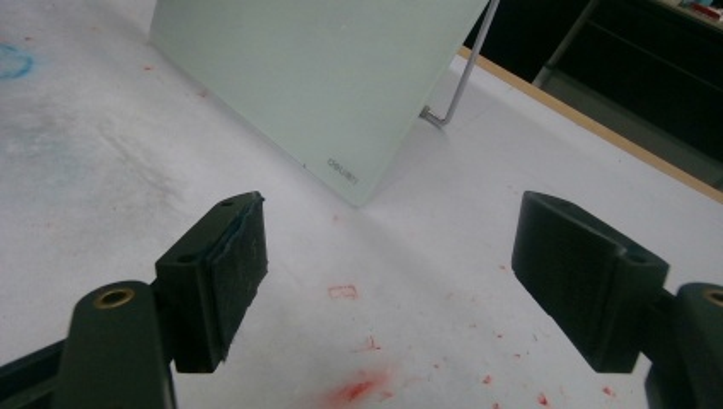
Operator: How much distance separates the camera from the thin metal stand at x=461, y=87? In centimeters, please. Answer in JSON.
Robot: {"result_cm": 27.6}
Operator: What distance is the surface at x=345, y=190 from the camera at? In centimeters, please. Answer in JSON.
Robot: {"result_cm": 21.9}
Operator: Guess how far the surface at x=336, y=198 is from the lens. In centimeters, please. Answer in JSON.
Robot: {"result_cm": 22.1}
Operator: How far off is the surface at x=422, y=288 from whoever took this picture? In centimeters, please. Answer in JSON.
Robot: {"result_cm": 19.3}
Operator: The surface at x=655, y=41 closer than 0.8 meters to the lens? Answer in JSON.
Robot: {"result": false}
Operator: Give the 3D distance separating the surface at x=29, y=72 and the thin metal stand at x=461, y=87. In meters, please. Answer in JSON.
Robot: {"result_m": 0.279}
